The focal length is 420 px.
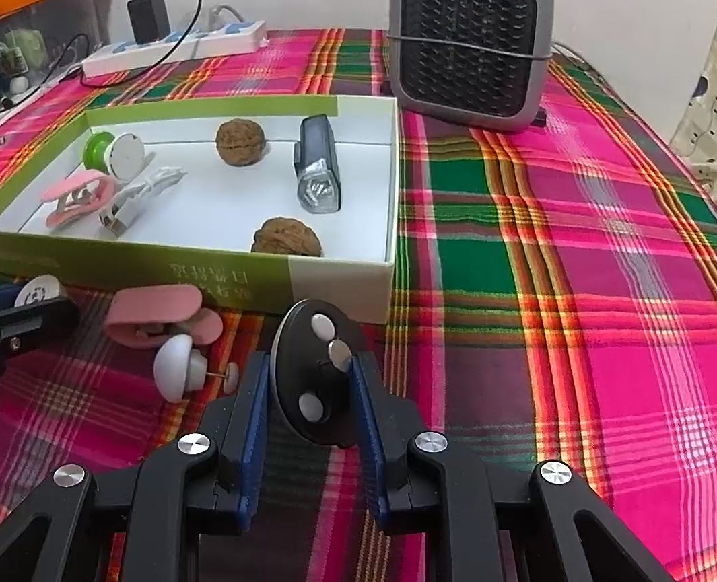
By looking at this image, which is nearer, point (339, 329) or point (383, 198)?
point (339, 329)

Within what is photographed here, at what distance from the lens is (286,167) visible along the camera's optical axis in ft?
0.79

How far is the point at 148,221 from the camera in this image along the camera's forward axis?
21.0cm

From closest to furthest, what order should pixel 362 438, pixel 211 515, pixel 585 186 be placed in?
pixel 211 515
pixel 362 438
pixel 585 186

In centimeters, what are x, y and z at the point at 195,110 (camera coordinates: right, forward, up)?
(-10.8, 24.6, 12.2)

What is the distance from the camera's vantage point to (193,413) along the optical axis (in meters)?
0.14

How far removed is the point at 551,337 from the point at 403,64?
8.28 inches

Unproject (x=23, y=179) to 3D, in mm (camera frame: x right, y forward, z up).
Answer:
(-216, 198, 70)

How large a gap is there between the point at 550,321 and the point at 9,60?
76.3cm

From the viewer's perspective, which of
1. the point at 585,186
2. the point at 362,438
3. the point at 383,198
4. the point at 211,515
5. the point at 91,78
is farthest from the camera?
the point at 91,78

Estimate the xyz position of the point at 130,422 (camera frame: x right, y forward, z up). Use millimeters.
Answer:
(-85, 136, -52)

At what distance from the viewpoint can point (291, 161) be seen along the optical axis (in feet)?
0.80

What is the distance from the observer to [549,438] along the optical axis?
5.41 inches

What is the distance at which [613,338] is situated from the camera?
0.543 ft

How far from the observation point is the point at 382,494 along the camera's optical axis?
73 mm

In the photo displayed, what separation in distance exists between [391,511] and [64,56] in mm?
731

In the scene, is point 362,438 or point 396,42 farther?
point 396,42

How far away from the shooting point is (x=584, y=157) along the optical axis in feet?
0.88

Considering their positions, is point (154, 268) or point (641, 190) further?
point (641, 190)

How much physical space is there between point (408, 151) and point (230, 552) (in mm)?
243

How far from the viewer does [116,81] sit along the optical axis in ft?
1.27

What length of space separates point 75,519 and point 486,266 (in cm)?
18.6

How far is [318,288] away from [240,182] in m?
0.12
